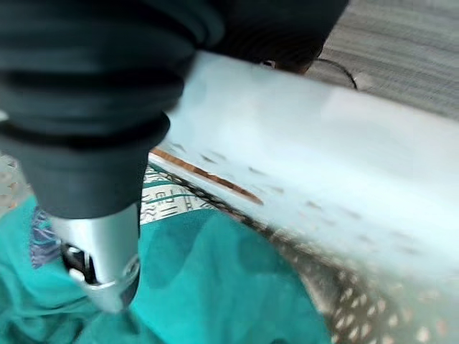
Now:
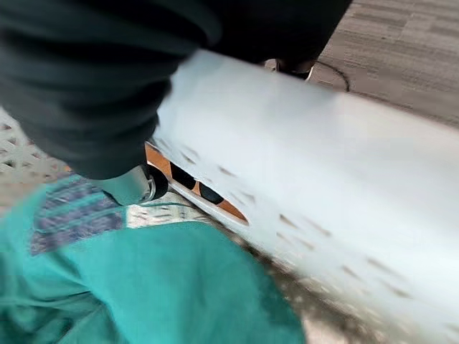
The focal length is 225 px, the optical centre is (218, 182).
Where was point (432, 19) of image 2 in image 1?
out of view
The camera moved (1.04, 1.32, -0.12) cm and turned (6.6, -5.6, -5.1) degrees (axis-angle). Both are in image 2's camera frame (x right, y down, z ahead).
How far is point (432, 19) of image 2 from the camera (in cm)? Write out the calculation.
Same point in image 1: out of view, so can't triangulate
Depth by eye ≈ 59.9 cm
